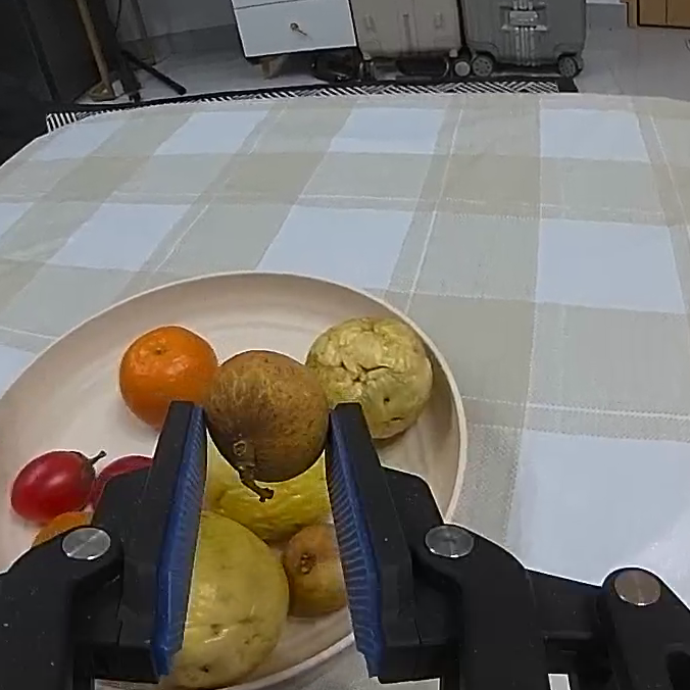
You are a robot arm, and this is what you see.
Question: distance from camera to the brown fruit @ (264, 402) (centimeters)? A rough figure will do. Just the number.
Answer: 12

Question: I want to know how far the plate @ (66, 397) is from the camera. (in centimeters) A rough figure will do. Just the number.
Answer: 29

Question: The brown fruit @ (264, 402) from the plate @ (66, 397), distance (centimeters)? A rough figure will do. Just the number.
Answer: 20

